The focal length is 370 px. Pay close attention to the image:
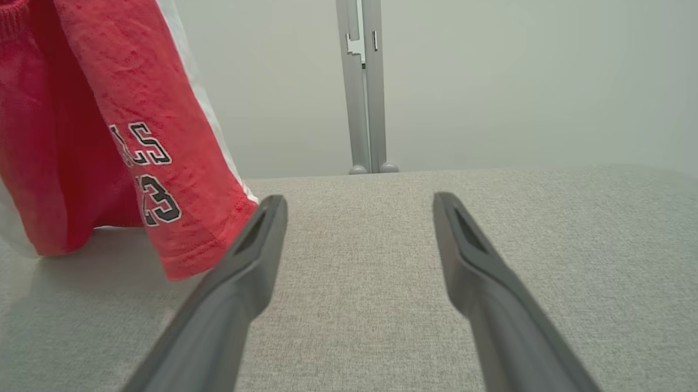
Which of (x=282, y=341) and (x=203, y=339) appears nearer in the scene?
(x=203, y=339)

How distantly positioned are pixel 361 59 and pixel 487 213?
432 mm

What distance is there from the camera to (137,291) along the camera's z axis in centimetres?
30.1

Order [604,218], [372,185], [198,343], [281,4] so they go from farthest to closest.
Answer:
[281,4]
[372,185]
[604,218]
[198,343]

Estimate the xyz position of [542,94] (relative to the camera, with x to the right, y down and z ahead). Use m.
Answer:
(0.365, -0.190, 0.685)

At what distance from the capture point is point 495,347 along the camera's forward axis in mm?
69

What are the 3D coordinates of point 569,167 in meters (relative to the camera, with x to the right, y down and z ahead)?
(0.266, -0.035, 0.445)

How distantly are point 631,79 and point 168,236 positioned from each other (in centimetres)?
79.4

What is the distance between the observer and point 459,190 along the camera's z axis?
0.412 m

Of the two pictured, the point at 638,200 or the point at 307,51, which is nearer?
the point at 638,200

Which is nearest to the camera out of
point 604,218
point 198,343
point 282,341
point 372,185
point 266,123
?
point 198,343

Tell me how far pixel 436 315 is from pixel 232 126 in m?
0.625

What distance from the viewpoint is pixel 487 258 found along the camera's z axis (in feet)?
0.272

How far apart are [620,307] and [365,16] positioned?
576 millimetres

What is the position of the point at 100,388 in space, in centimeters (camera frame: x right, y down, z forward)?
(-15.4, 12.0, 23.0)

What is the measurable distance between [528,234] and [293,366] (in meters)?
0.224

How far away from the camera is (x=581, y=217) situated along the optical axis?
0.345 metres

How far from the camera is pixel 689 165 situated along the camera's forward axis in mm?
724

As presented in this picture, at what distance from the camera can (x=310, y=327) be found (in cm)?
25.7

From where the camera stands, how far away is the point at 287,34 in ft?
2.172

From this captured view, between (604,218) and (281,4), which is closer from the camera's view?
(604,218)

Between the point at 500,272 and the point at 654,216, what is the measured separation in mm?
365

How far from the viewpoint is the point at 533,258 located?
0.299 m
